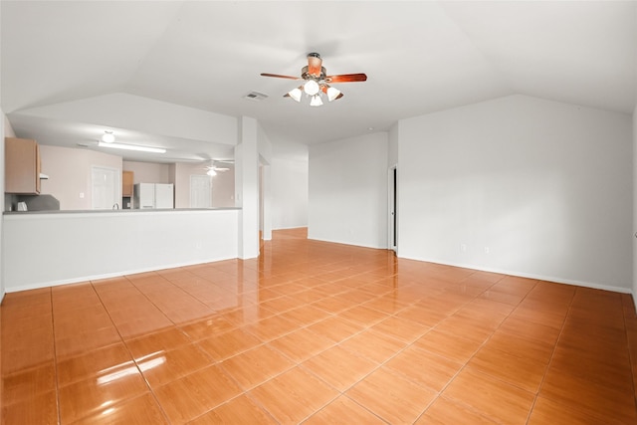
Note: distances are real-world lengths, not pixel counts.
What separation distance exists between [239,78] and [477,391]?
4.43 m

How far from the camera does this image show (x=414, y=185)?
6.13 m

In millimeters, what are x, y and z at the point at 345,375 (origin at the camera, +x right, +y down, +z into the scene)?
(197, 1174, 2010)

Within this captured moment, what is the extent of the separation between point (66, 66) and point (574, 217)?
23.0ft

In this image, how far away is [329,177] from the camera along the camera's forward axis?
28.4 feet

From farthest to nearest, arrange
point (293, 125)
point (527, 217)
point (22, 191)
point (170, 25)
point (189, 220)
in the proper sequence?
point (293, 125) → point (189, 220) → point (527, 217) → point (22, 191) → point (170, 25)

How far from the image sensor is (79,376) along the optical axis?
1.97 metres

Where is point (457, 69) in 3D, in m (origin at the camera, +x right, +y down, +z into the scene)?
(1.90, -1.96, 3.82)

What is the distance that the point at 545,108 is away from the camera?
177 inches

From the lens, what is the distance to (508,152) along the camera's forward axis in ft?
16.0

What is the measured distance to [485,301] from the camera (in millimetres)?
3590

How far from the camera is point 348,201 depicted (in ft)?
26.6

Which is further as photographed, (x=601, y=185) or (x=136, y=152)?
(x=136, y=152)

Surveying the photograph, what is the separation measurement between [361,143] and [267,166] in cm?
305

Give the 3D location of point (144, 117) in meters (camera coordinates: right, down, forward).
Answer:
(-3.05, -1.66, 4.91)

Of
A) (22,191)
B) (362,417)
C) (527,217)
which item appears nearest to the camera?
(362,417)

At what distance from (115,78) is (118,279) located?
3008 mm

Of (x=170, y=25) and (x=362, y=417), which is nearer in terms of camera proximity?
(x=362, y=417)

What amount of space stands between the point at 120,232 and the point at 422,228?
5.70 meters

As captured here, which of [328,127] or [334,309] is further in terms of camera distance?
[328,127]

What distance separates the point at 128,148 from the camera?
6.70 metres

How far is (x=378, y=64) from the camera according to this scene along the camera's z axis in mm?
3645

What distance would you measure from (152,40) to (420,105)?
4342 millimetres
